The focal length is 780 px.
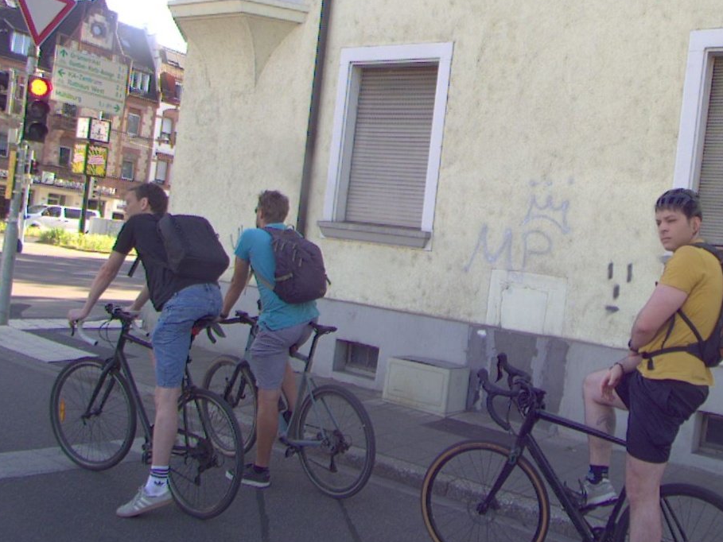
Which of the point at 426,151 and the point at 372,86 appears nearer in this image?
the point at 426,151

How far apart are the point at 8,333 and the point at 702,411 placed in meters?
9.16

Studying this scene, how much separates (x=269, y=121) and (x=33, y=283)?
10466 millimetres

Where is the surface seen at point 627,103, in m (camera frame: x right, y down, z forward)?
(2.40, -1.46, 6.82)

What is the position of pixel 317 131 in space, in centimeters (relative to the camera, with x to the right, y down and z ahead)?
(-47, -154, 918)

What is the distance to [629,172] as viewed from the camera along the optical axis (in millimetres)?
6776

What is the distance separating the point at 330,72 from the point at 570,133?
318 centimetres

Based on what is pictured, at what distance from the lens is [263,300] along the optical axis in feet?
17.2

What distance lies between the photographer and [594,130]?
276 inches

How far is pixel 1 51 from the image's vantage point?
5993cm

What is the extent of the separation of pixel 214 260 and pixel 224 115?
19.8 feet

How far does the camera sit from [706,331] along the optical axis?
3.29 m

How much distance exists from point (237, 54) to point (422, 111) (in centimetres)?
278

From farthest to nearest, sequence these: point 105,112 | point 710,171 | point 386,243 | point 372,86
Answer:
point 105,112 → point 372,86 → point 386,243 → point 710,171

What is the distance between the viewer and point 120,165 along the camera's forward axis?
2664 inches

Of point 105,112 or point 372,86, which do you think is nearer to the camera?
point 372,86

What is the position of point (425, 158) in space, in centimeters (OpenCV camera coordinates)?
(71, -116, 844)

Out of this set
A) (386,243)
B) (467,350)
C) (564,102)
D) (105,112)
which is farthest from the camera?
(105,112)

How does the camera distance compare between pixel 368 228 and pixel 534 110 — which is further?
pixel 368 228

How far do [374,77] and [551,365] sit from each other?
3.86 m

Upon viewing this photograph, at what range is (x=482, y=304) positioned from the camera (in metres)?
7.70

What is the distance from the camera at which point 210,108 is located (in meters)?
10.4

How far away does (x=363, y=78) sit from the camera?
9.00 m
